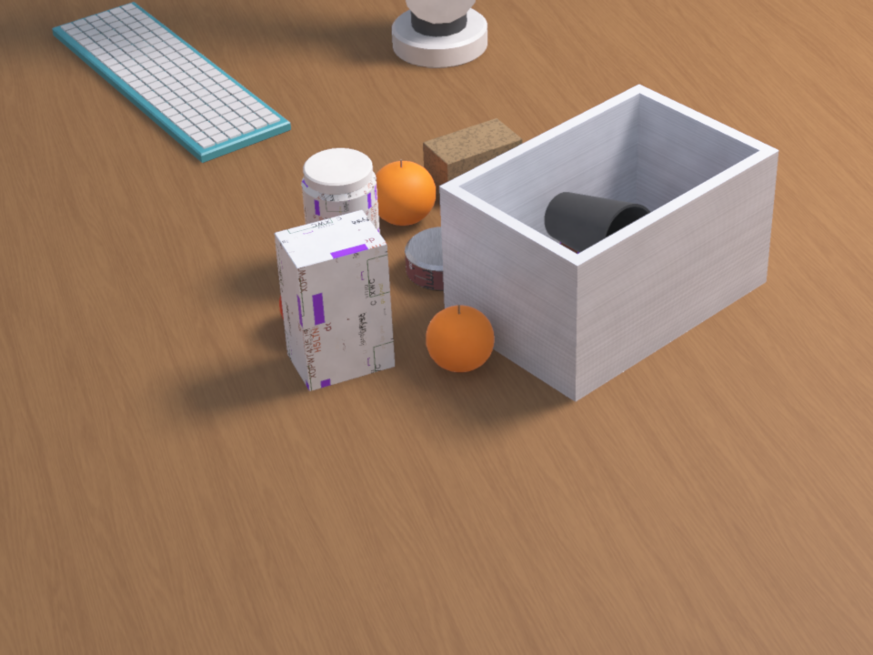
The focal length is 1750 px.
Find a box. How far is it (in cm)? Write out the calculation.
Location: (336, 299)
Edge pixels: (328, 219), (346, 380)
Span in the image = √((346 − 328)² + (380 − 219)²) = 162 px
True span ≈ 17.2 cm
Distance from the camera = focal length × true span / span in the image = 1750 × 17.2 / 162 = 185.8 cm
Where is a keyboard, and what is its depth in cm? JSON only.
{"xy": [171, 82], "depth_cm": 232.5}
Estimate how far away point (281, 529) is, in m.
1.660
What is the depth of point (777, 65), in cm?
233.6
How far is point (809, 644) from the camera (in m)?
1.521
